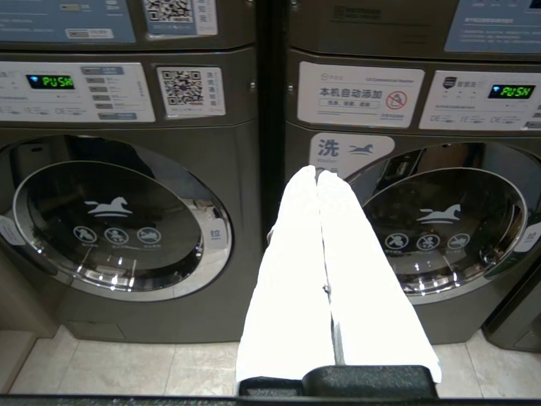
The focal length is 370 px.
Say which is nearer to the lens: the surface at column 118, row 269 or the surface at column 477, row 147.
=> The surface at column 477, row 147
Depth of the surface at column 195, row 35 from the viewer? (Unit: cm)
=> 54.7 centimetres
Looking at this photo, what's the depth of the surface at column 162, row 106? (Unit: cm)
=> 62.4 centimetres
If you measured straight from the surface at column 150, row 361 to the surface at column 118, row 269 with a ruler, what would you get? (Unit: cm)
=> 42.9 centimetres
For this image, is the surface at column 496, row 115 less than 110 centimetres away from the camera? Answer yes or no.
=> Yes
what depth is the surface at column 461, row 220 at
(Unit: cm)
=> 81.1 centimetres
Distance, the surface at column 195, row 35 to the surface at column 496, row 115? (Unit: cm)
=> 49.9 centimetres
